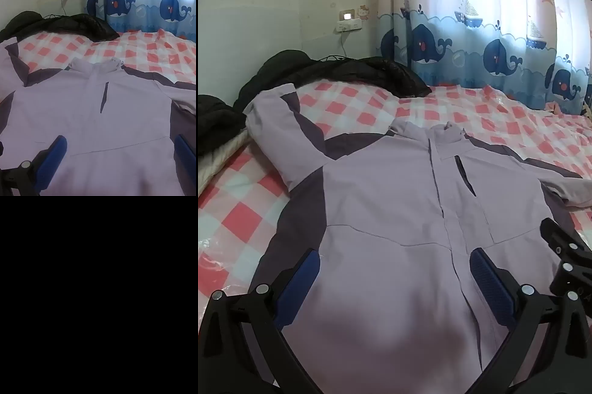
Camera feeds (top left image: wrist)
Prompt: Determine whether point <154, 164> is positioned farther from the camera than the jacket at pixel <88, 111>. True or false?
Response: false

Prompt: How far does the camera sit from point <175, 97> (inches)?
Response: about 11.6 inches

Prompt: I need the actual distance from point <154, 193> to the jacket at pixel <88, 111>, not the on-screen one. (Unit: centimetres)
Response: about 23.4 centimetres

